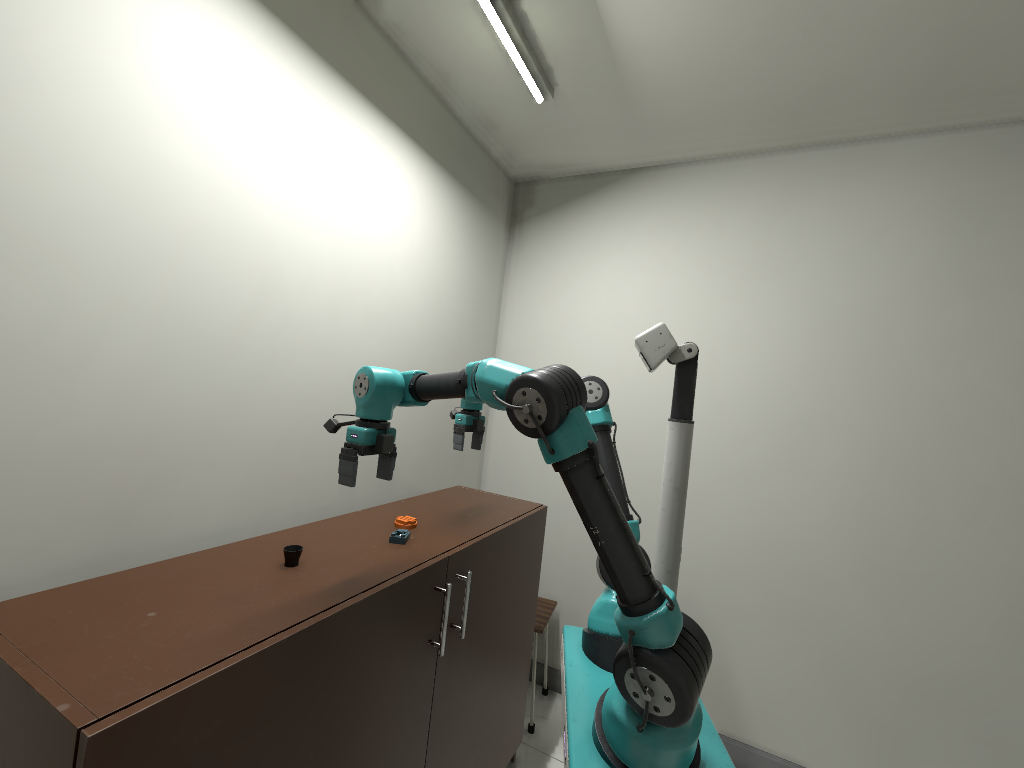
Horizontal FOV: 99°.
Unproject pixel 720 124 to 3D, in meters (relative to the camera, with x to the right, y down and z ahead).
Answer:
(0.845, -1.052, 1.779)

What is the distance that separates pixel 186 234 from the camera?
102.2cm

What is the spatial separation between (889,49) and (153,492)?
7.821 ft

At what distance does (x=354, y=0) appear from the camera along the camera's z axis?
4.543 feet

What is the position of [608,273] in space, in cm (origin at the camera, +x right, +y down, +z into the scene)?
(48.2, -55.1, 219.0)

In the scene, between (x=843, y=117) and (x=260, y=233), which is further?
(x=843, y=117)

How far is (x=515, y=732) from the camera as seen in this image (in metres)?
1.634

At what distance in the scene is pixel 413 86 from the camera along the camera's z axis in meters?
1.659

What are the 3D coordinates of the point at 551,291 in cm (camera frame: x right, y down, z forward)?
(20.8, -48.8, 231.6)

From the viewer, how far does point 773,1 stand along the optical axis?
4.057ft

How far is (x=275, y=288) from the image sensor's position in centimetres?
123.2

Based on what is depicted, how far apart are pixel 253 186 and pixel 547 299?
57.40 inches

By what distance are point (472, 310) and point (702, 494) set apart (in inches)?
53.69

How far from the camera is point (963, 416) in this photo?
1.588 metres

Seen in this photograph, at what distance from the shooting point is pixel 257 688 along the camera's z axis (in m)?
0.654

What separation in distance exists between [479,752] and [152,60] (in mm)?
2002

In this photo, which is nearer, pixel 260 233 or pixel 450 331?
pixel 260 233

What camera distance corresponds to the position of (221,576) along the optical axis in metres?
0.861

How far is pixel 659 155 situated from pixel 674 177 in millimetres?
126

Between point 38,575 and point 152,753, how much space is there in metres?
0.577

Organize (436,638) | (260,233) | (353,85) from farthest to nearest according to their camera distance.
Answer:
1. (353,85)
2. (260,233)
3. (436,638)

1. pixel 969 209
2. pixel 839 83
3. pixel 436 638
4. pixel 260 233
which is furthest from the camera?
pixel 969 209

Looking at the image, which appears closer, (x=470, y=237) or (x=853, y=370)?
(x=853, y=370)
